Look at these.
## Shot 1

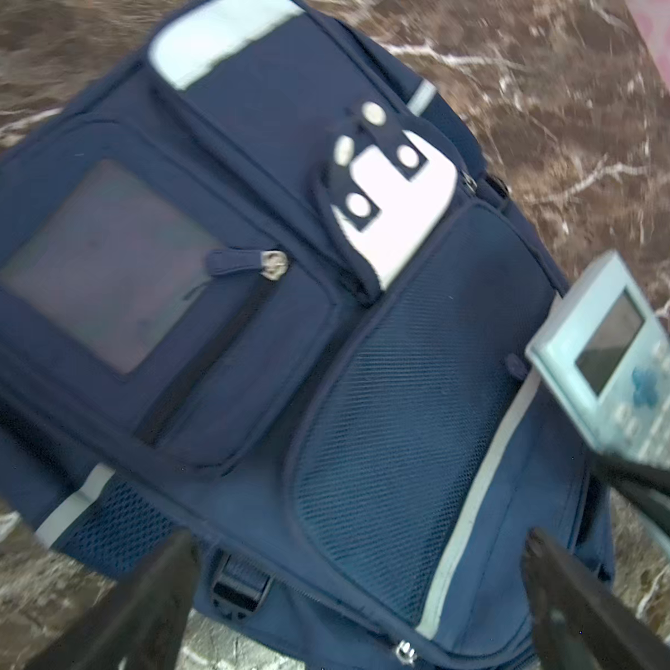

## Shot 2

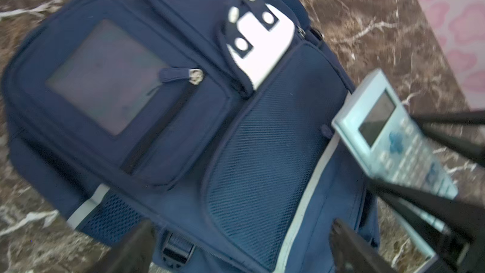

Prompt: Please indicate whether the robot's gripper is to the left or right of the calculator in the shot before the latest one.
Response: left

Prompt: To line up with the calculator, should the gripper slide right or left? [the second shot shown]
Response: right

